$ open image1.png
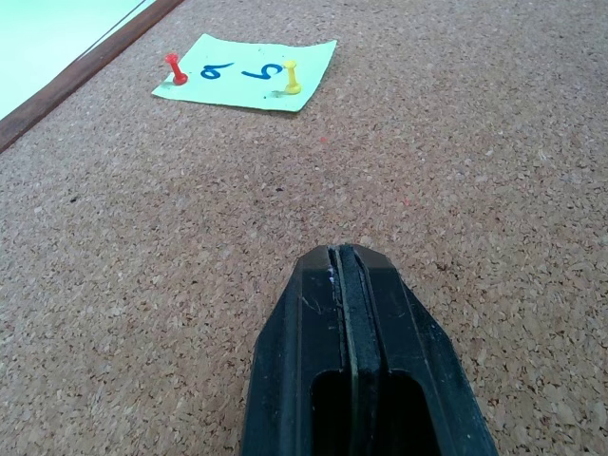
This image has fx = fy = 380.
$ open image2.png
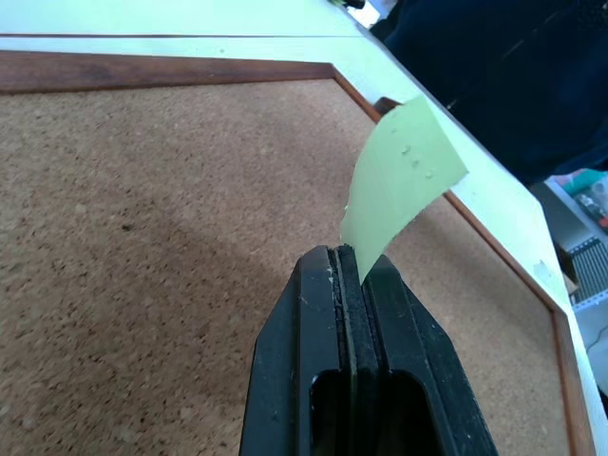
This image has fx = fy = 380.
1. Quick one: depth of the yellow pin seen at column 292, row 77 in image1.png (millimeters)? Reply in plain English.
The image puts the yellow pin seen at column 292, row 77 in image1.png at a depth of 170 mm.
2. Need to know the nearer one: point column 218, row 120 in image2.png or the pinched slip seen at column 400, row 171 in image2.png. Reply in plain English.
Looking at point column 218, row 120 in image2.png and the pinched slip seen at column 400, row 171 in image2.png, what sits nearer the lens is the pinched slip seen at column 400, row 171 in image2.png.
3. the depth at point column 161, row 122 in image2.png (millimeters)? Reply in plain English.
Measured from the camera, point column 161, row 122 in image2.png is 165 mm away.
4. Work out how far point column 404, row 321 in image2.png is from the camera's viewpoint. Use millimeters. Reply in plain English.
The distance between the lens and point column 404, row 321 in image2.png is 65 mm.
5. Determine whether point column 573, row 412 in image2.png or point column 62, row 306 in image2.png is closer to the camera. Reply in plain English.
Of point column 573, row 412 in image2.png and point column 62, row 306 in image2.png, nearest the camera position is point column 62, row 306 in image2.png.
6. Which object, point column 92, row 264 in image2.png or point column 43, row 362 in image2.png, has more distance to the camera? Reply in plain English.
Looking at point column 92, row 264 in image2.png and point column 43, row 362 in image2.png, the one further back is point column 92, row 264 in image2.png.
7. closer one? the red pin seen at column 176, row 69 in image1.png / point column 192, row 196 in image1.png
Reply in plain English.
Checking the red pin seen at column 176, row 69 in image1.png against point column 192, row 196 in image1.png, the one with less depth is point column 192, row 196 in image1.png.
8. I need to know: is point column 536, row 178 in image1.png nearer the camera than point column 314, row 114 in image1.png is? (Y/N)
Y
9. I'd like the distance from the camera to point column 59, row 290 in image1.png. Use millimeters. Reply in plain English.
The estimated depth of point column 59, row 290 in image1.png from the camera is 117 mm.
